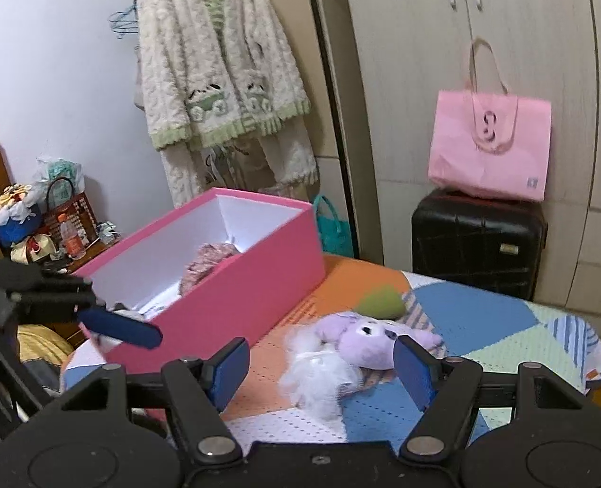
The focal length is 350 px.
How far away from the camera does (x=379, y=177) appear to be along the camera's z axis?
1.123 meters

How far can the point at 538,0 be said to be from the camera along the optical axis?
56.1 cm

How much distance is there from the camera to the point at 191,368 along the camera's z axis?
9.9cm

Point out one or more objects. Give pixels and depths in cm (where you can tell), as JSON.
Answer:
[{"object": "green egg-shaped sponge", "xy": [383, 299], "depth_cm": 36.4}, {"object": "purple plush", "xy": [369, 337], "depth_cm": 29.4}, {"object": "white mesh pouf", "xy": [317, 377]}]

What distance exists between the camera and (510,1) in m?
0.610

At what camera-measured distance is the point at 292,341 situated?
0.316 m

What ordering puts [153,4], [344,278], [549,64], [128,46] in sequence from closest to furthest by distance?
[344,278], [549,64], [153,4], [128,46]

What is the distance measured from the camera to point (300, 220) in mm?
398

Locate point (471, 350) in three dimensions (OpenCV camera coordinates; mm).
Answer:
(168, 104, 307)

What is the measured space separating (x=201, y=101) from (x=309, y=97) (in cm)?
43.8

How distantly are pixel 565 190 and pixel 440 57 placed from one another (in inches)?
19.85

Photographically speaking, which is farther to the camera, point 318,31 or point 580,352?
point 318,31

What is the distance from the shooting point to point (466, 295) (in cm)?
37.9

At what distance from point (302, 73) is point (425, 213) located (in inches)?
28.11

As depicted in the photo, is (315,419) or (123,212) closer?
(315,419)

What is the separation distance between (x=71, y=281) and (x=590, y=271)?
3.976ft

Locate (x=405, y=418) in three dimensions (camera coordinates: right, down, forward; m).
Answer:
(0.088, 0.146, 0.262)

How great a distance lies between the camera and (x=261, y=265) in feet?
1.201
